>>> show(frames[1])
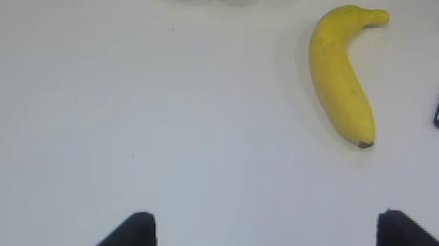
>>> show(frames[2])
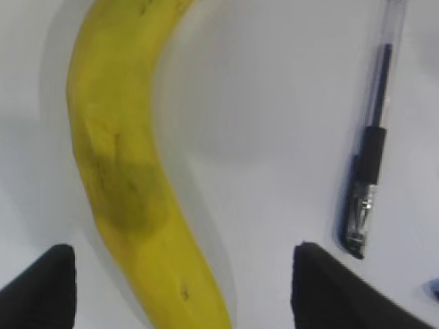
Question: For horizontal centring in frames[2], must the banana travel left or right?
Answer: Right.

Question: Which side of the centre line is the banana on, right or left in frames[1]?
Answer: Right.

